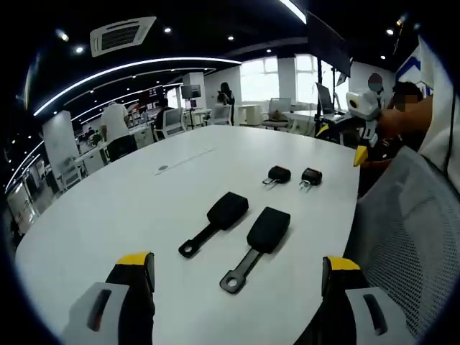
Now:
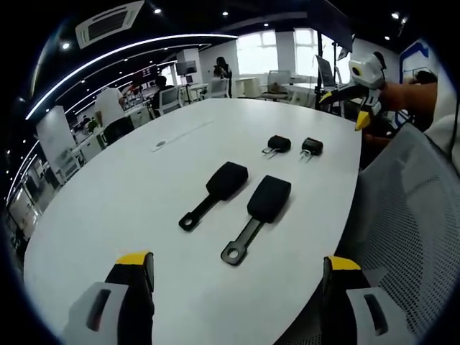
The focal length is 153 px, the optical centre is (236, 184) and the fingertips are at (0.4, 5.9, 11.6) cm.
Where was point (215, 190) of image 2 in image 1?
[216, 220]
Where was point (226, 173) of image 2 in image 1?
[226, 203]
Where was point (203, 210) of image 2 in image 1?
[204, 238]
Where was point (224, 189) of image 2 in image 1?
[225, 219]
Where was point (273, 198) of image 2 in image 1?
[273, 229]
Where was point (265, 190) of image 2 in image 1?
[265, 222]
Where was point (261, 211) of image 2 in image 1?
[260, 242]
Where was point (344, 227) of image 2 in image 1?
[342, 255]
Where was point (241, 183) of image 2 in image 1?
[242, 214]
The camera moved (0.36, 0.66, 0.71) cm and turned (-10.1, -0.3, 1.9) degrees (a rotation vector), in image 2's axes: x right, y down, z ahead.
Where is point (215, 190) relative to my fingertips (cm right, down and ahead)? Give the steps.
Same point in image 1: (216, 220)
Lens distortion: small
Corrected for the turn = (216, 220) rotated by (10.1, 0.3, -1.9) degrees = (218, 193)
Disparity in x = 218 − 215 = 3 px, too small to triangulate
Depth ≈ 26.3 cm
Right of the camera ≈ -3.6 cm
Down from the camera ≈ 1.2 cm
Offset = (right, down, depth) − fingertips = (-3.6, 1.2, 26.3) − (0.4, 5.9, 11.6) = (-4.0, -4.7, 14.7) cm
Between the fingers? no
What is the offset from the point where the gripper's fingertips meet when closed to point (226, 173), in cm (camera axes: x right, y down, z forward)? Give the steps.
Same point in image 1: (226, 203)
Lens distortion: small
Corrected for the turn = (226, 203) rotated by (10.1, 0.3, -1.9) degrees = (227, 176)
Disparity in y = 176 − 173 = 3 px, too small to triangulate
Depth ≈ 27.7 cm
Right of the camera ≈ -2.0 cm
Down from the camera ≈ -1.9 cm
Offset = (right, down, depth) − fingertips = (-2.0, -1.9, 27.7) − (0.4, 5.9, 11.6) = (-2.4, -7.8, 16.1) cm
Between the fingers? no
